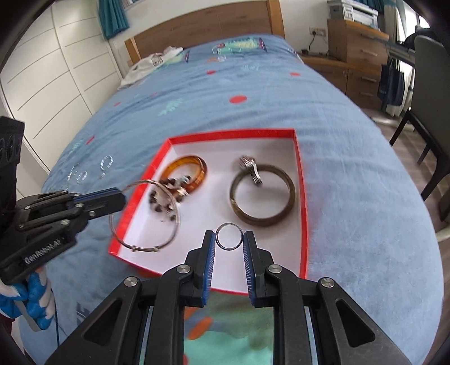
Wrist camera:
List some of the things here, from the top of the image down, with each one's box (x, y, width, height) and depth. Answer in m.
1. white cloth bag: [118, 46, 65, 44], 1.026 m
2. wooden drawer cabinet: [313, 65, 35, 28], 0.987 m
3. red and white box: [109, 129, 199, 165], 0.214 m
4. amber bangle: [160, 155, 47, 38], 0.231 m
5. amber bangle: [229, 164, 67, 63], 0.176 m

